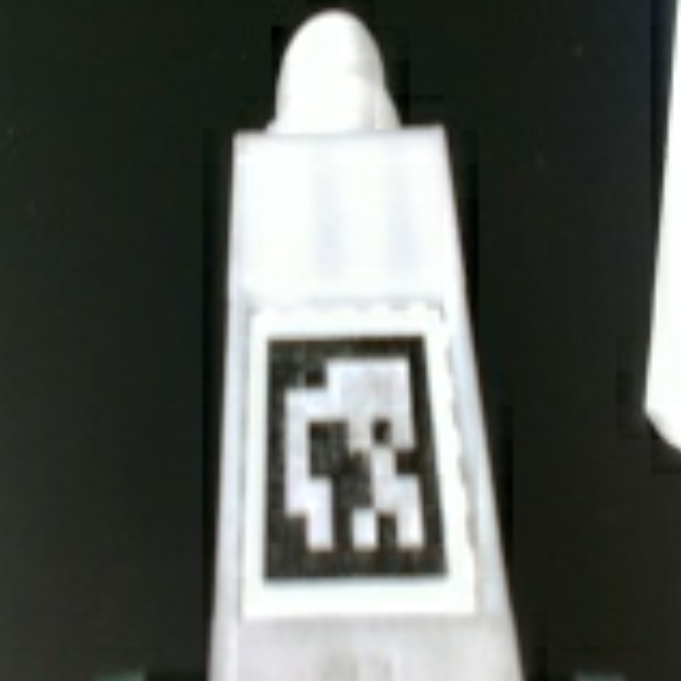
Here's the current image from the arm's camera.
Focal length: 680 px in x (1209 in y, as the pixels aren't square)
Depth-wise, of the surface at (674, 299) and the surface at (19, 575), the nearer is the surface at (19, 575).
Along the camera's viewing axis, the surface at (19, 437) is 169 mm out.
Of the surface at (510, 407) and the surface at (148, 6), the camera is closer to the surface at (510, 407).
In camera coordinates, the surface at (6, 527) has a depth of 160 mm.
